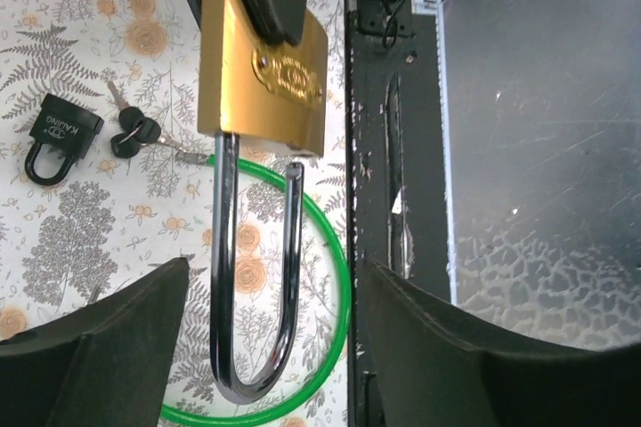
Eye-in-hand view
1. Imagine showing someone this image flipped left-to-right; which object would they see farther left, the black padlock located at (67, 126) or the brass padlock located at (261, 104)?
the brass padlock
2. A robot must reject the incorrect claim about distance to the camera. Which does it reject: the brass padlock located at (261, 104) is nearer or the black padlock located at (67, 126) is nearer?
the black padlock is nearer
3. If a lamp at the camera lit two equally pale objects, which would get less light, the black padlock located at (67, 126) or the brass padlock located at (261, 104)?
the black padlock
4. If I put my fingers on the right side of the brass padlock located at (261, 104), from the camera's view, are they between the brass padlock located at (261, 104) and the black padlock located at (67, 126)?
no
